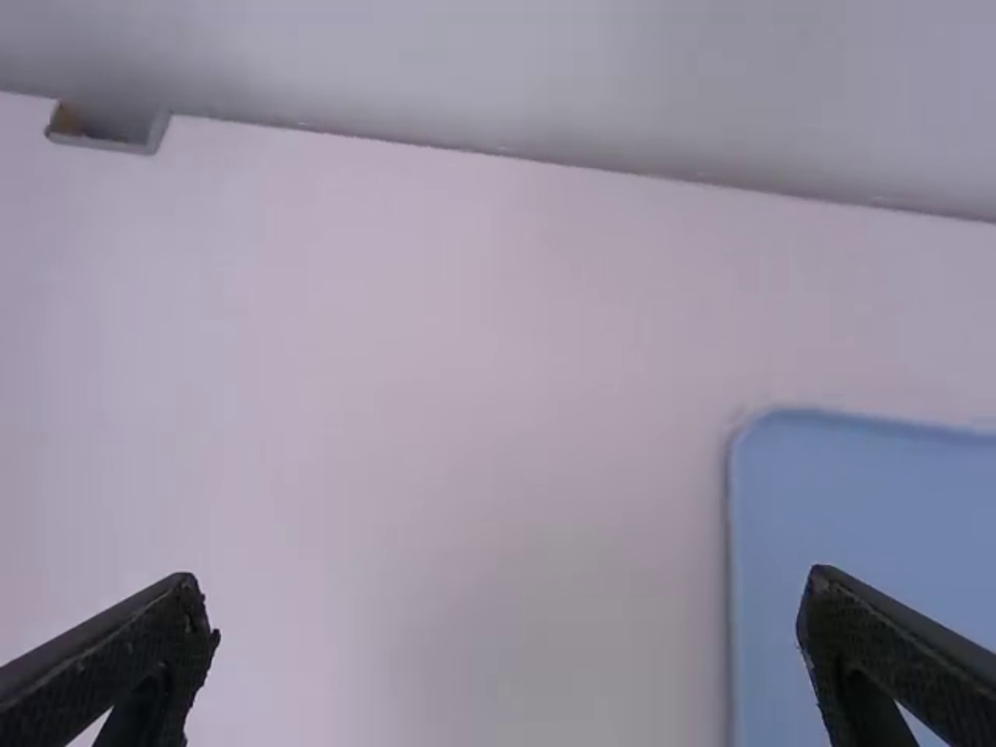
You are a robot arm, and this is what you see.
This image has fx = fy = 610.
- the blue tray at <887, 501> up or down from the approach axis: down
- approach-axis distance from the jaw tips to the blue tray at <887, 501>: 0.169 m
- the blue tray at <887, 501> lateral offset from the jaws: 0.187 m right
